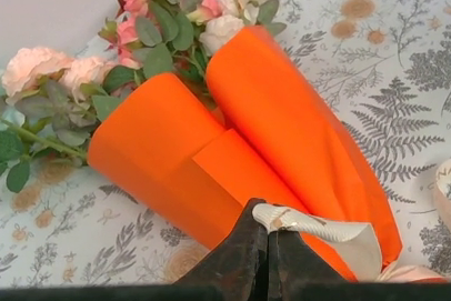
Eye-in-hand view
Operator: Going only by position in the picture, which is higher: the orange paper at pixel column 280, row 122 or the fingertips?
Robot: In the picture, the orange paper at pixel column 280, row 122 appears higher than the fingertips.
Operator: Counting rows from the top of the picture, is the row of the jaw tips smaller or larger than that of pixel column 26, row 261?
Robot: The row number is smaller for the jaw tips.
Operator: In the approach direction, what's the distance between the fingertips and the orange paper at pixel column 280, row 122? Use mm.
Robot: 151 mm along the approach axis.
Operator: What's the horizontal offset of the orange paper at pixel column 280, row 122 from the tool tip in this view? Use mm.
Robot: Close to 9 mm right.
